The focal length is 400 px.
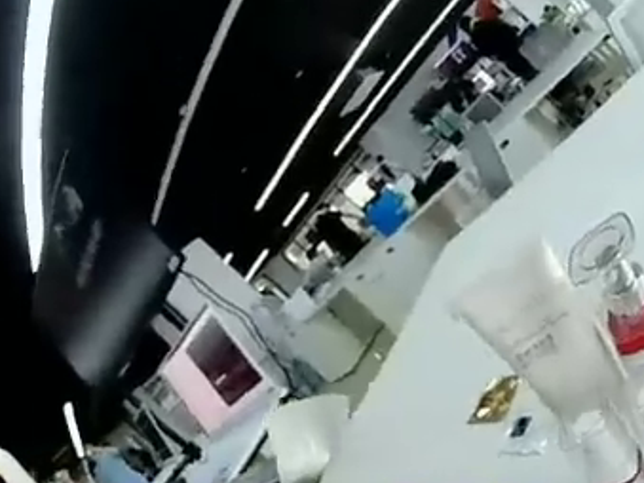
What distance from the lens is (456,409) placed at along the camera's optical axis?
0.46 m

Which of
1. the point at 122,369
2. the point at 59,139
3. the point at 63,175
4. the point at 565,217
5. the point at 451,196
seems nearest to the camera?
the point at 565,217

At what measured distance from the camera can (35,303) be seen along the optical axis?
0.93m

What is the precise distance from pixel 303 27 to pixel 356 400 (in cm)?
362.9

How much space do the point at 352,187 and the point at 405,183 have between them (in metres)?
2.50

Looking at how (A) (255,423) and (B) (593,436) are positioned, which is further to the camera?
(A) (255,423)

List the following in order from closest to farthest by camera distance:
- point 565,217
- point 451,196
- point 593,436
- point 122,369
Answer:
point 593,436 < point 565,217 < point 122,369 < point 451,196

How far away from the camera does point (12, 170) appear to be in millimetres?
2017

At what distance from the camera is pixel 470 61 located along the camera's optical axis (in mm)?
4497

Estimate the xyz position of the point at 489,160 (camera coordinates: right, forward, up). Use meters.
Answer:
(0.916, 2.059, 0.473)

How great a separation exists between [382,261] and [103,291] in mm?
2394

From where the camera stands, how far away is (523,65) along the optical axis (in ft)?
11.48

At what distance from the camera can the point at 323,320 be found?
3.94 metres

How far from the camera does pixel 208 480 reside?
0.66 m

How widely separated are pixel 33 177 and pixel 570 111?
152.46 inches

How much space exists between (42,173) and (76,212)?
5.383 feet

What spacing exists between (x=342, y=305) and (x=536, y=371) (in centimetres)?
390.9

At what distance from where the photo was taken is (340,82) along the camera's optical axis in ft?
16.38

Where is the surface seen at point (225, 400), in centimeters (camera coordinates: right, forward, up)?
(-21.8, 84.4, -35.8)

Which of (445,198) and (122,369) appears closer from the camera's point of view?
(122,369)

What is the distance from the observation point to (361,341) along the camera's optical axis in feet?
13.22

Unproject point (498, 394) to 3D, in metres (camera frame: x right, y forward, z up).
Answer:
(0.209, 0.408, -0.164)
